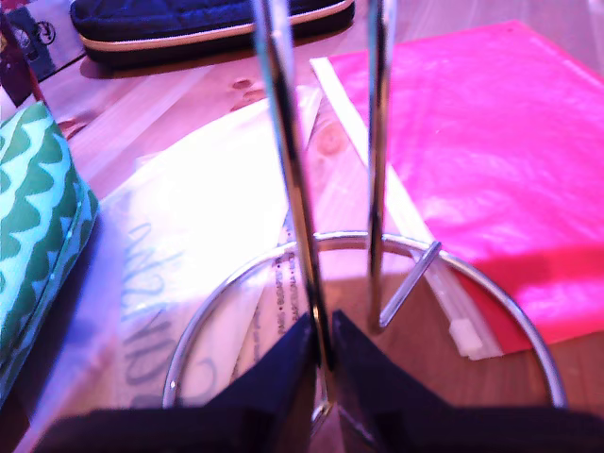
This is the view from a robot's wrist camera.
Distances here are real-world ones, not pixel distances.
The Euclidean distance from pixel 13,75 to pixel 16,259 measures 17 cm.
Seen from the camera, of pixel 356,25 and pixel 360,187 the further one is pixel 356,25.
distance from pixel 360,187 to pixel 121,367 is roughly 14 cm
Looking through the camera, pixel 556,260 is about 18 cm away.
